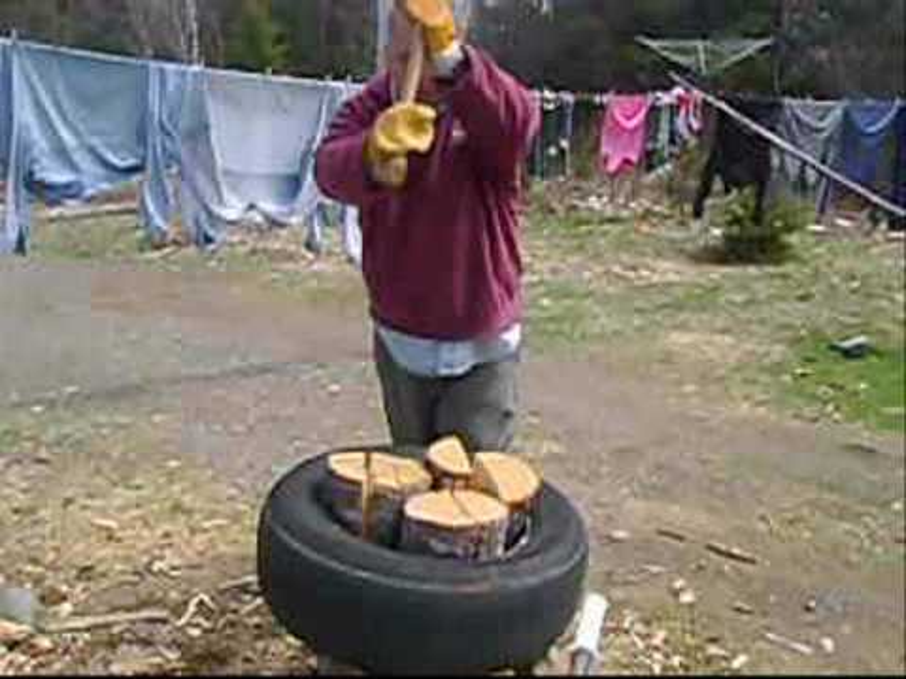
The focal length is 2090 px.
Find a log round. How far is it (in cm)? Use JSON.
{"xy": [380, 496], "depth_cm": 443.5}
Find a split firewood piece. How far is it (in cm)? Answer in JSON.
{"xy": [455, 525], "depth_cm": 431.7}
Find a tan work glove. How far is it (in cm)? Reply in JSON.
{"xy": [399, 142], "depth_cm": 399.7}
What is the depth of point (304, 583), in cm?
440.6
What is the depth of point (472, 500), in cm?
437.4
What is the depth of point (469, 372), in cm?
473.2
